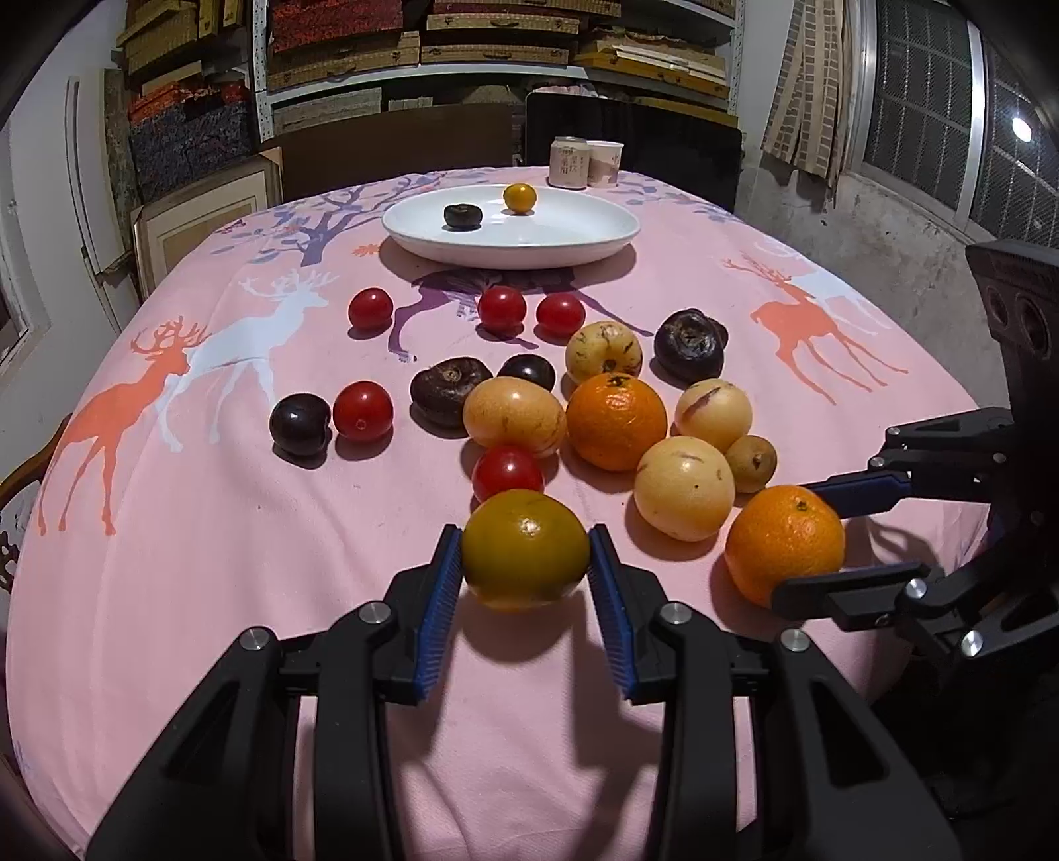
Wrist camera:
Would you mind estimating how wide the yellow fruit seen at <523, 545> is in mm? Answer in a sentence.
Edge to edge, the yellow fruit seen at <523, 545> spans 36 mm.
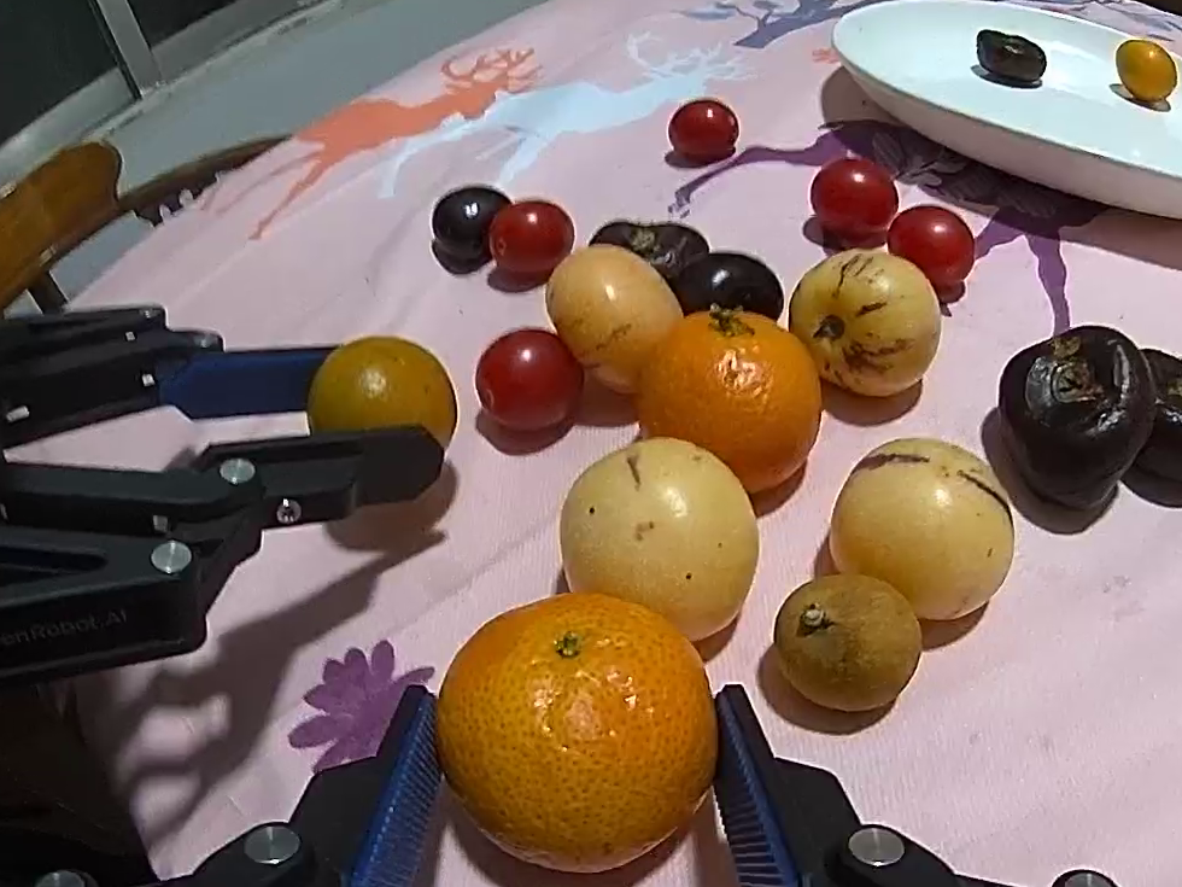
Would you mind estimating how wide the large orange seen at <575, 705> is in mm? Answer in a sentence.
Edge to edge, the large orange seen at <575, 705> spans 43 mm.
